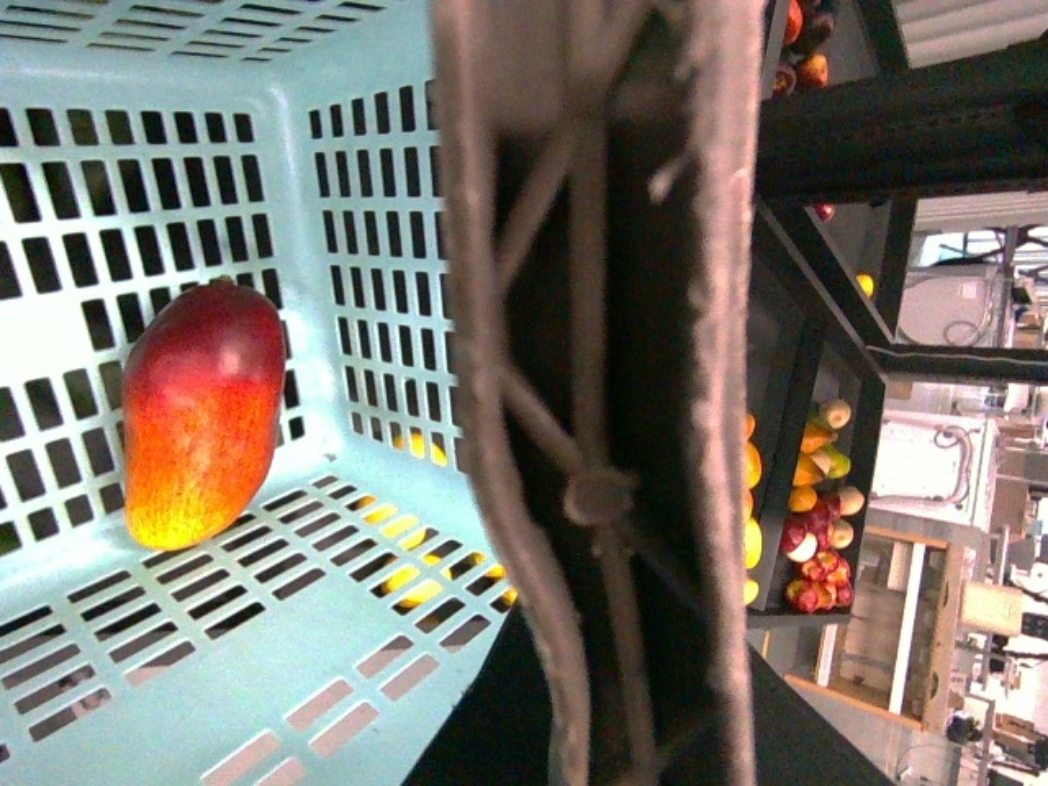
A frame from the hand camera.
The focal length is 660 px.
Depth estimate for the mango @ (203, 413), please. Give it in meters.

0.251 m

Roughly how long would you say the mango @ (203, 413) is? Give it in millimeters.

109 mm

